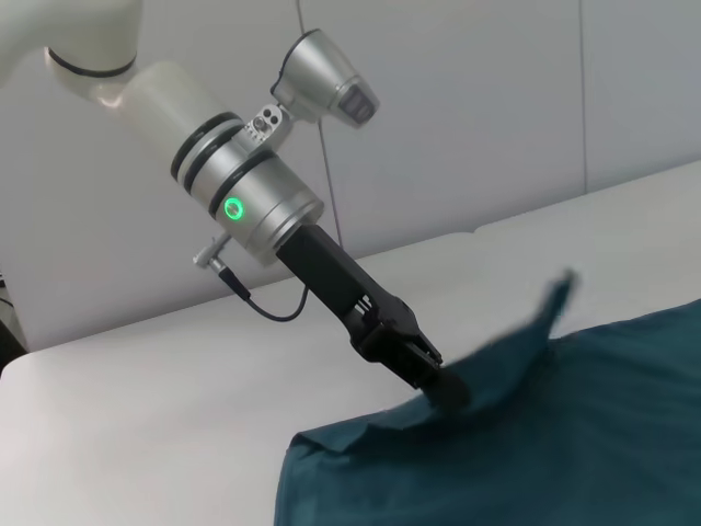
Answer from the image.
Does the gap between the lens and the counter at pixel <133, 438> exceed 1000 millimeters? No.
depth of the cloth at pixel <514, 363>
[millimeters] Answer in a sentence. The cloth at pixel <514, 363> sits 548 millimeters from the camera.
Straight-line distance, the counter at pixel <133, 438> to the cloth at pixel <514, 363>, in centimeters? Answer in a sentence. Going straight from the counter at pixel <133, 438> to the cloth at pixel <514, 363> covers 32.3 centimeters.
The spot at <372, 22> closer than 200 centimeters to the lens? Yes.
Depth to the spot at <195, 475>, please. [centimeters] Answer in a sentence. From where the picture was taken, the spot at <195, 475> is about 49.9 centimeters away.
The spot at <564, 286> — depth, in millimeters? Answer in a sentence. Relative to the camera, the spot at <564, 286> sits at a depth of 670 millimeters.
